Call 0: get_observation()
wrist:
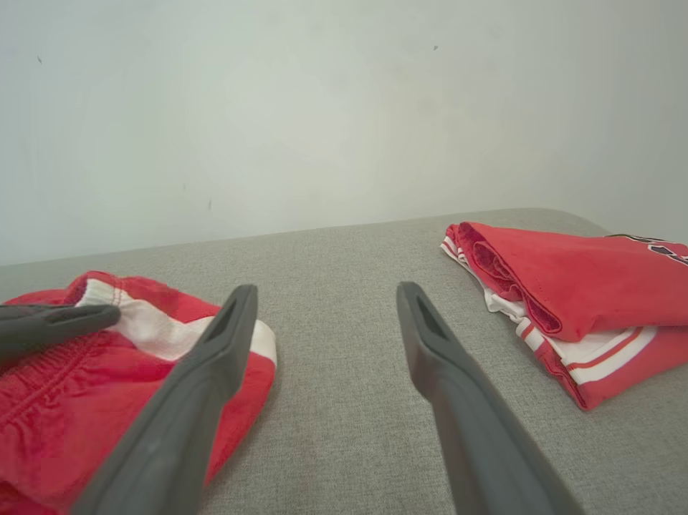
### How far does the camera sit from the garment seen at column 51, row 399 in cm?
Roughly 14.1 centimeters.

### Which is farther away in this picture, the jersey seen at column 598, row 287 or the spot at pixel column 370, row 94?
The spot at pixel column 370, row 94, it's more distant.

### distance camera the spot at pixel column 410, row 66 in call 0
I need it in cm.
It's about 47.9 centimeters away.

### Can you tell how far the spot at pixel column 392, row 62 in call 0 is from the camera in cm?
Approximately 47.6 centimeters.

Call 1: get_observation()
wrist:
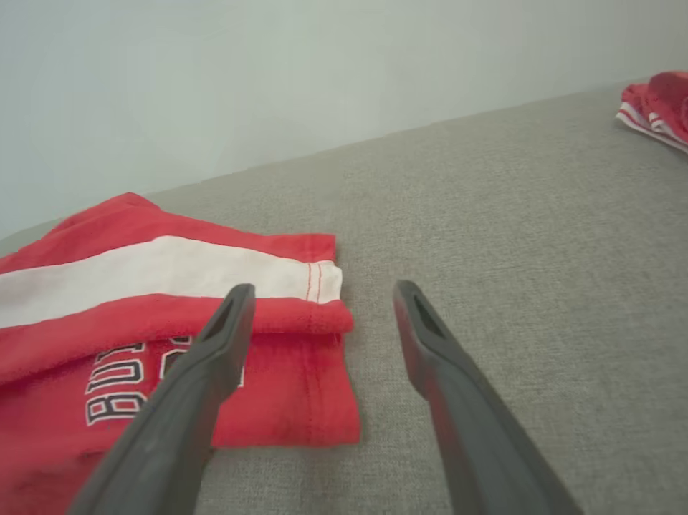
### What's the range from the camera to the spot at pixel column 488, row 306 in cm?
15.4 centimeters, roughly.

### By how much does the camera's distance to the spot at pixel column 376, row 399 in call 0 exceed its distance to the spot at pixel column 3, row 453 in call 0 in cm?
7.9 centimeters, approximately.

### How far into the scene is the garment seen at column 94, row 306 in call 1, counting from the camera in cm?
Maybe 15.0 centimeters.

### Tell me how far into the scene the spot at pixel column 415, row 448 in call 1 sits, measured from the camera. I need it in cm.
Somewhere near 12.3 centimeters.

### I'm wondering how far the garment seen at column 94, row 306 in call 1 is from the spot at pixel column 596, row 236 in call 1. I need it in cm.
Around 23.2 centimeters.

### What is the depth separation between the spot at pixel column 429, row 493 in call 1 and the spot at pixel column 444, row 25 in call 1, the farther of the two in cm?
The spot at pixel column 444, row 25 in call 1 is 29.8 centimeters farther back.

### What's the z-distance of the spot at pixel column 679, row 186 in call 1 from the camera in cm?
Estimated at 17.9 centimeters.

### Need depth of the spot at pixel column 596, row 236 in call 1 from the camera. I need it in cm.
16.8 centimeters.

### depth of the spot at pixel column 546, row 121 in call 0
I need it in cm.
Its depth is about 51.9 centimeters.

